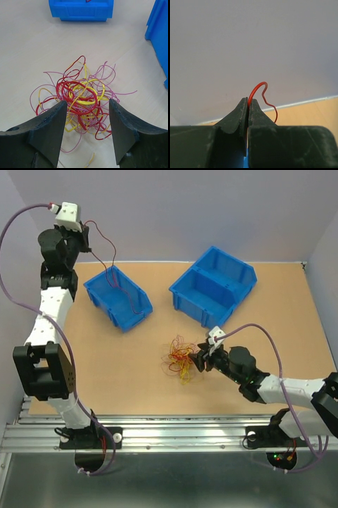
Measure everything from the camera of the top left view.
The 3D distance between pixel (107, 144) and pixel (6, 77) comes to 0.25 m.
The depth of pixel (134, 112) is 0.25 m.
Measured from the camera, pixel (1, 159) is 0.05 m away.
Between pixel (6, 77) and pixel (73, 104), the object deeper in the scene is pixel (6, 77).
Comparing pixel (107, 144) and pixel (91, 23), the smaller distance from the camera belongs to pixel (107, 144).
